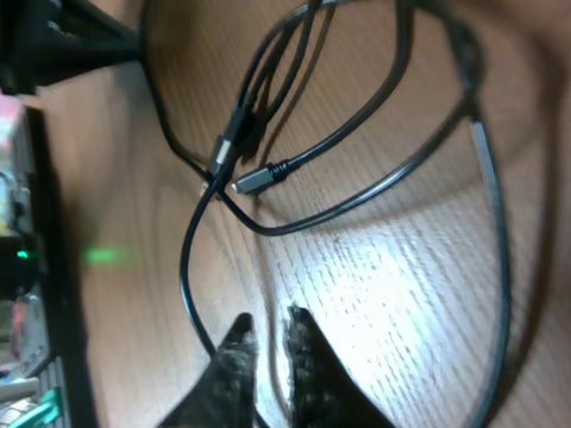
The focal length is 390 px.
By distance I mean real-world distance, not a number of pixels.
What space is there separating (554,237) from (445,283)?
38 millimetres

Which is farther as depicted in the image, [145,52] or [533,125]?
[145,52]

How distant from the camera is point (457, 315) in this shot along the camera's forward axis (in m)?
0.145

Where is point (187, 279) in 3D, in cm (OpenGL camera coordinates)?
(-6.3, -4.2, -24.2)

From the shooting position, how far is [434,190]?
155mm

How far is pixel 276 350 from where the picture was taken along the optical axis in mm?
197

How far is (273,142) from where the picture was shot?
0.694ft

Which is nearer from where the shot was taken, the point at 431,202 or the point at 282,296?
the point at 431,202

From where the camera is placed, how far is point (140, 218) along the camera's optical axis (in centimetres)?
29.2

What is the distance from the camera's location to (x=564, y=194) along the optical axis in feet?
0.422

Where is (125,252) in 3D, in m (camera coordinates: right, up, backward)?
(-0.128, -0.031, -0.302)

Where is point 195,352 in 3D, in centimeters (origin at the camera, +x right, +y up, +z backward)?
(-5.6, -8.6, -23.6)

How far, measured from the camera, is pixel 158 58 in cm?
29.7

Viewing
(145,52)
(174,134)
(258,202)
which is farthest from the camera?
(145,52)

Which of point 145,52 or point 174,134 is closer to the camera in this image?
point 174,134

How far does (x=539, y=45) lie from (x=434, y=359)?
0.118 metres

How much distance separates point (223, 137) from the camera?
22.0 centimetres

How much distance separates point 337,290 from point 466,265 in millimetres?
56

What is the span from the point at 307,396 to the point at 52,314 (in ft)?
1.147

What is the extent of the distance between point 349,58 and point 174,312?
0.615 feet

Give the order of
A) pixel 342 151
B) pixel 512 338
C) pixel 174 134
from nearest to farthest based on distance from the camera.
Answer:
pixel 512 338 < pixel 342 151 < pixel 174 134

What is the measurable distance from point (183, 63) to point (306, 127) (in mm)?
131

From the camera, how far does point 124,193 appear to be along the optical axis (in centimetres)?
31.2
